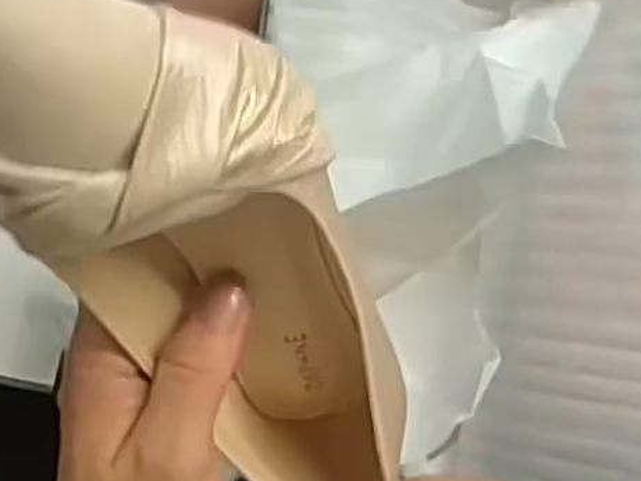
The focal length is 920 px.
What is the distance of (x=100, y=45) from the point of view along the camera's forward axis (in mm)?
186

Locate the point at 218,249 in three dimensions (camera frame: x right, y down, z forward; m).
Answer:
(-0.031, 0.003, 0.291)

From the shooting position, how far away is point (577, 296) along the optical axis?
0.462m

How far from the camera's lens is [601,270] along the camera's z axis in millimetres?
456

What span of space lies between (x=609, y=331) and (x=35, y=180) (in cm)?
33.3

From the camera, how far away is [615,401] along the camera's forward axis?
442 mm

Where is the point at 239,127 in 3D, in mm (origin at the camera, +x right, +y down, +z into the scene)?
(-17, -25, 206)

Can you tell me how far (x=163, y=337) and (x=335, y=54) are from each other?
254 mm

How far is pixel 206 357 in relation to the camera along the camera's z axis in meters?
0.275

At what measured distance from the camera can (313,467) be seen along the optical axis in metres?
0.348

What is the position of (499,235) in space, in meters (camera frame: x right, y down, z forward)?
(0.100, -0.002, 0.506)

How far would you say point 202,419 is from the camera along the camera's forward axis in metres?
0.272

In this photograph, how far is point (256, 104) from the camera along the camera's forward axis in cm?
21.1

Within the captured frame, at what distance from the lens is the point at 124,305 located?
27.1 centimetres
